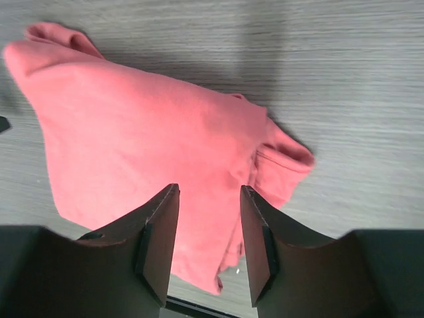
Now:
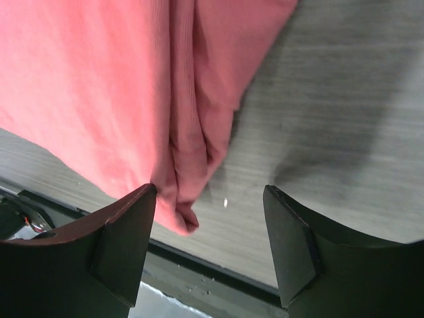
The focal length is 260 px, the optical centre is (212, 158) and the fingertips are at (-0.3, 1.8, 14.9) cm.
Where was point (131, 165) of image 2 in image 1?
[186, 253]
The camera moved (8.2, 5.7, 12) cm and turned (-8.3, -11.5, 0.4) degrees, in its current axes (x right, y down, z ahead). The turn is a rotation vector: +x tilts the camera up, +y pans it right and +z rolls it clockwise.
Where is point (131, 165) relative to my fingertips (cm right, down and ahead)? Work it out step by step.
Match in image 1: (186, 253)
Lens distortion: small
Corrected for the turn = (186, 253) rotated by (8.3, 11.5, -0.4) degrees = (239, 212)
Parallax in x = 239 − 131 = 108 px
Pixels from centre = 239 − 212 = 27 px
Depth = (focal length × move right − pixels from centre × move ahead) ÷ parallax = (260 × 8.2 − 27 × 12) ÷ 108 = (2132 − 324) ÷ 108 = 1808 ÷ 108 = 16.7 cm
Right of the camera = (x − centre x) × depth ÷ focal length = (131 − 212) × 16.7 ÷ 260 = -5.2 cm
Down from the camera = (y − centre y) × depth ÷ focal length = (165 − 158) × 16.7 ÷ 260 = 0.4 cm
Offset = (right, down, depth) − fingertips = (-5.2, 0.4, 16.7) − (-0.3, 1.8, 14.9) = (-4.9, -1.4, 1.8) cm
Is that point where the fingertips would close? no
